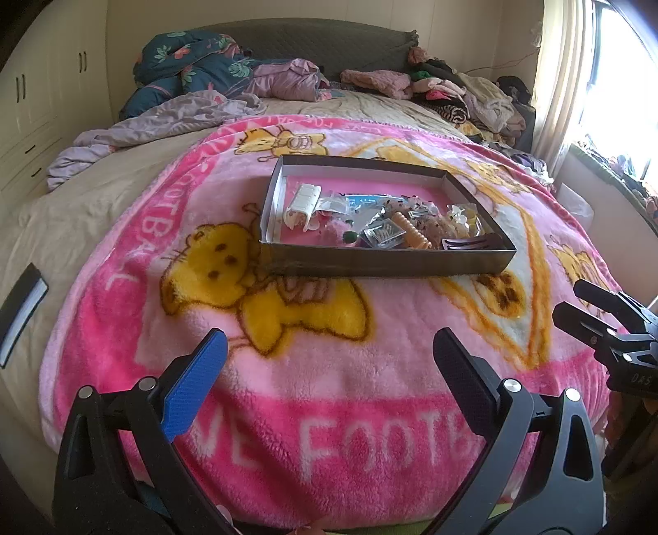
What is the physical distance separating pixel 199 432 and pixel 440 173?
502 millimetres

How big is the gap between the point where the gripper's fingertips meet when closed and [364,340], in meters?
0.092

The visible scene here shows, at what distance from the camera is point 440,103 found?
1.342 m

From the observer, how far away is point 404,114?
1022mm

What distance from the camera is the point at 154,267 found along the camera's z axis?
0.726 feet

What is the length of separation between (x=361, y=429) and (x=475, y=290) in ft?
0.648

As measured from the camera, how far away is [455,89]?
50.40 inches

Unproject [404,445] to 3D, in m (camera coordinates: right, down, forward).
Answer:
(0.058, 0.139, 0.151)

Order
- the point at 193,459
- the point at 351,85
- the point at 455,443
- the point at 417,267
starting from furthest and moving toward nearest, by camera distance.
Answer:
the point at 351,85, the point at 417,267, the point at 455,443, the point at 193,459

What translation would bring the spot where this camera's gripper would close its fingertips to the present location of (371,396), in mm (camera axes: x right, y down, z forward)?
(34, 70, 47)

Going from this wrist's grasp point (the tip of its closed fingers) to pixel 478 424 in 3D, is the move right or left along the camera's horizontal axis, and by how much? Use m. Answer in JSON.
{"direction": "right", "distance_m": 0.050}

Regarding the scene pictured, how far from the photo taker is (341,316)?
0.223 metres

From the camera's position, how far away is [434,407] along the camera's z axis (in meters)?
0.171

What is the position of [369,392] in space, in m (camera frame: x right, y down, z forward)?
(0.033, 0.102, 0.179)

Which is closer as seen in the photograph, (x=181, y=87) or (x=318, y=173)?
(x=318, y=173)

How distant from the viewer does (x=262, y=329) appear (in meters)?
0.205

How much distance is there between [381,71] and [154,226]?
1.809 meters

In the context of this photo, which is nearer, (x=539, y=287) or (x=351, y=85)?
(x=539, y=287)

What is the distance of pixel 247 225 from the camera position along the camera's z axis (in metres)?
0.294

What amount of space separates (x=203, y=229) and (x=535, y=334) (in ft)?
1.422

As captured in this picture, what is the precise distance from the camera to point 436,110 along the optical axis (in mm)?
1368

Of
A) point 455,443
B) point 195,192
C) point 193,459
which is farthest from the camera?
point 195,192

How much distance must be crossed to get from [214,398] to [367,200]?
0.311m

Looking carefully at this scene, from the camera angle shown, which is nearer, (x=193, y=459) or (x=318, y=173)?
(x=193, y=459)

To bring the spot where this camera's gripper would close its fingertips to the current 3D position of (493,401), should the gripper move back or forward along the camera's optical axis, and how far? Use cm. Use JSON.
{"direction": "back", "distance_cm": 7.3}

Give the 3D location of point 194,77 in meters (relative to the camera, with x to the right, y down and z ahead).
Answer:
(-0.614, -0.850, 0.806)

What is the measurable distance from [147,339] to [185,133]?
2.391ft
